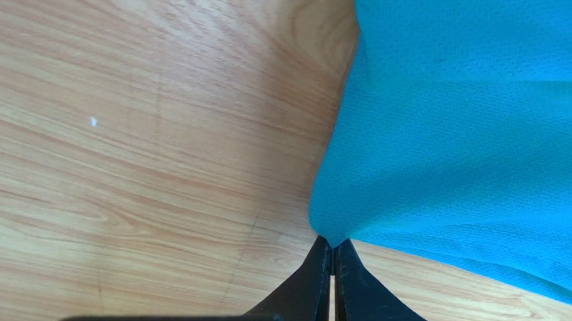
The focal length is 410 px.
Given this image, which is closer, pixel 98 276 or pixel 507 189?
pixel 507 189

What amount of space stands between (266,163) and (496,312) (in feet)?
0.415

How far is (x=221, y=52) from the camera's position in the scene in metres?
0.116

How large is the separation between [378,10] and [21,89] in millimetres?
101

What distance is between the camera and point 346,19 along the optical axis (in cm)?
11.0

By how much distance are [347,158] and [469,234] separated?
0.058m

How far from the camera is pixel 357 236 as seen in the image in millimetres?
144

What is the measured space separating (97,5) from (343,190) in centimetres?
8.6

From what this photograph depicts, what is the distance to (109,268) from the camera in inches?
6.33

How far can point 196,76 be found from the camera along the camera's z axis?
0.120 m

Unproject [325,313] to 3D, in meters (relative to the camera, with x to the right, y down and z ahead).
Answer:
(0.008, 0.030, 0.077)

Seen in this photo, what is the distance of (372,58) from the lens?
11.1 cm

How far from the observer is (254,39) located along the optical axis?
0.114 metres

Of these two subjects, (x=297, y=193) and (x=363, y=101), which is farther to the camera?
(x=297, y=193)

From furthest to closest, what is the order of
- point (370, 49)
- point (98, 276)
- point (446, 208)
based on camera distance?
point (98, 276)
point (446, 208)
point (370, 49)

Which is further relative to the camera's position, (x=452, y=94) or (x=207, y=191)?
(x=207, y=191)

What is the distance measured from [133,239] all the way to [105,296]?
36 mm

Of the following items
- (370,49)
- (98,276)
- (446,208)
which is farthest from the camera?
(98,276)

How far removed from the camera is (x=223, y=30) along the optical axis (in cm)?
11.3

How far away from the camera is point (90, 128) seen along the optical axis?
13.0cm

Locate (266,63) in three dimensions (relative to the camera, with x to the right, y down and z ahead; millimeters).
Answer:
(-5, -27, 117)

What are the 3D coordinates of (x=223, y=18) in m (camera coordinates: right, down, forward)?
(-0.016, -0.037, 0.112)

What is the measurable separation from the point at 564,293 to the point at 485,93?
106mm
